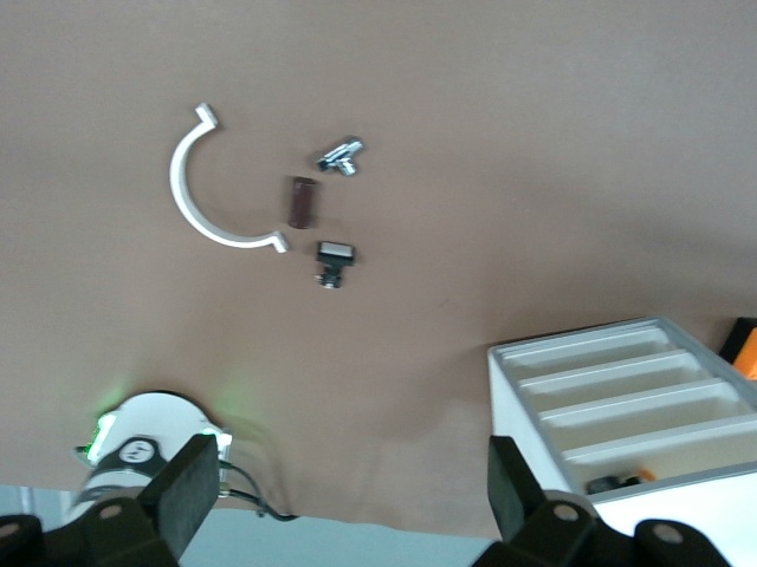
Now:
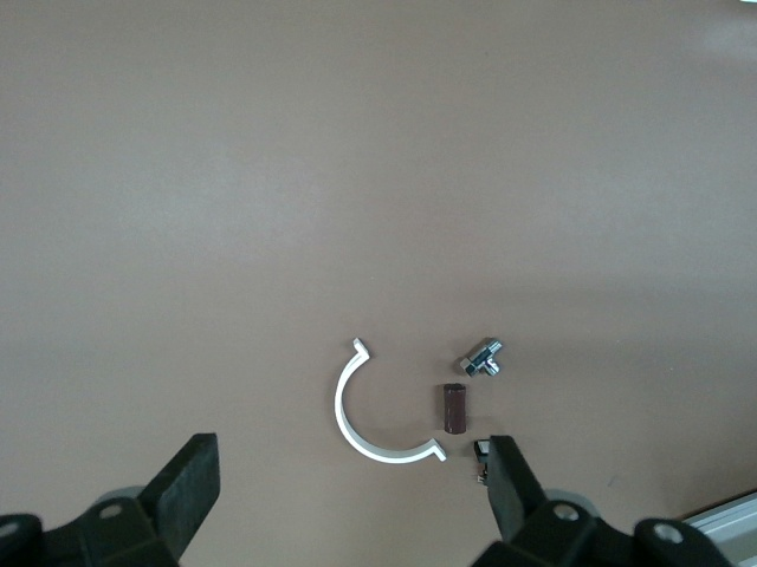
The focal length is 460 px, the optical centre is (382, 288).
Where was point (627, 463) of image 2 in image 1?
[461, 290]
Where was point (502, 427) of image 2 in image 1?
[348, 232]
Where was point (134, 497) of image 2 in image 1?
on the gripper
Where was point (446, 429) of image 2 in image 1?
[290, 222]
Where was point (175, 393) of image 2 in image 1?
out of view
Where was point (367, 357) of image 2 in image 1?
[212, 126]
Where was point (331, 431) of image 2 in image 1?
[167, 201]
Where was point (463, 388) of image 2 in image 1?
[313, 183]
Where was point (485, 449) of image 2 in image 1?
[326, 250]
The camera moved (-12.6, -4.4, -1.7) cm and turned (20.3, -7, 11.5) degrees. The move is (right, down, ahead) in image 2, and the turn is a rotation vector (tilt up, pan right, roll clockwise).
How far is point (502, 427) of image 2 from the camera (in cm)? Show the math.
Match in image 1: (348, 232)
Lens distortion: small
Without the rotation = (348, 232) rotated by (-20.3, 7, -11.5) degrees = (410, 399)
Shift in x = 410 - 502 = -92 px
Pixels from centre = 410 - 382 = 28 px
Depth = (focal length * move right - pixels from centre * move ahead) / shift = (460 * (-12.6) - 28 * (-1.7)) / (-92) = (-5796 - (-47.6)) / (-92) = -5748.4 / (-92) = 62.5 cm
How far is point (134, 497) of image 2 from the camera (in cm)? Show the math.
Match in image 1: it moves with the camera, so can't triangulate
Depth ~ 11.6 cm
